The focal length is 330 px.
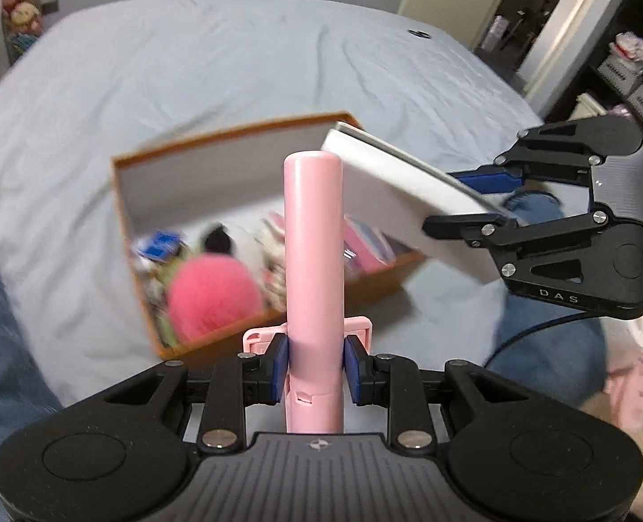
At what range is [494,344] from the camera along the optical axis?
0.409 meters

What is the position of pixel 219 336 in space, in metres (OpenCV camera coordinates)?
(-0.074, 0.055, 0.232)

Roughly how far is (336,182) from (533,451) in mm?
111

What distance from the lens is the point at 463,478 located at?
46 millimetres

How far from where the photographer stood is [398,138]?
1.924ft

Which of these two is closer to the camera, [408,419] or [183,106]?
[408,419]

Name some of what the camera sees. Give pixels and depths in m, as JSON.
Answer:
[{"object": "pink fluffy ball", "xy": [212, 295], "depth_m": 0.238}, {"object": "blue packet", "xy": [158, 243], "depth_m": 0.336}, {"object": "orange box", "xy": [205, 181], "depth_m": 0.386}, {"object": "pale sheet", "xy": [183, 76], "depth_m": 0.549}]

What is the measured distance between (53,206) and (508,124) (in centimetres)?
104.7

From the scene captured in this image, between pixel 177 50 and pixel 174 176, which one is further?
pixel 177 50

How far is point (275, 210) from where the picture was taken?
1.430 feet

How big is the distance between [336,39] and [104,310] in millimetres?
853

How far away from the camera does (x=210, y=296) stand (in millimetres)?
238

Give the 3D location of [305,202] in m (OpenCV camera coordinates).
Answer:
(-0.006, -0.022, 0.125)

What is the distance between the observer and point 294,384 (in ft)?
0.437

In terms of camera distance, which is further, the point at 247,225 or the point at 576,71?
the point at 576,71

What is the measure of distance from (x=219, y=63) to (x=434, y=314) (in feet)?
2.087

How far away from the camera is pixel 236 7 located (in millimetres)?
786

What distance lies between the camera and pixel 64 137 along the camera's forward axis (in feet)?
1.379
